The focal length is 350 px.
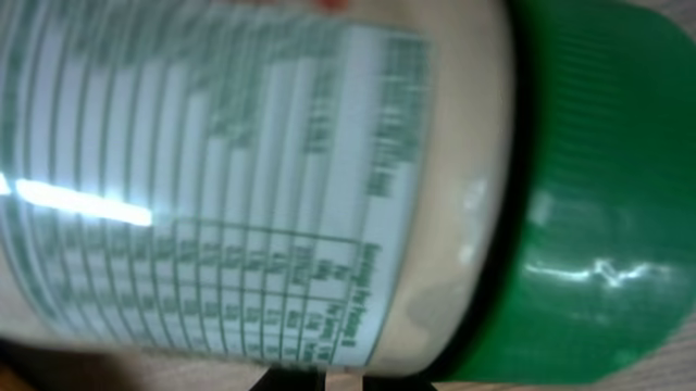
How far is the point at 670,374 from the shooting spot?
13.5 cm

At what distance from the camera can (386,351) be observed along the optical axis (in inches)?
2.35

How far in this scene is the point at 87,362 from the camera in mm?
130

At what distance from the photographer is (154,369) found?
13.1cm

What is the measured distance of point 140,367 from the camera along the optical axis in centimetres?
13.0

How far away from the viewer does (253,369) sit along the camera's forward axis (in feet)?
0.433
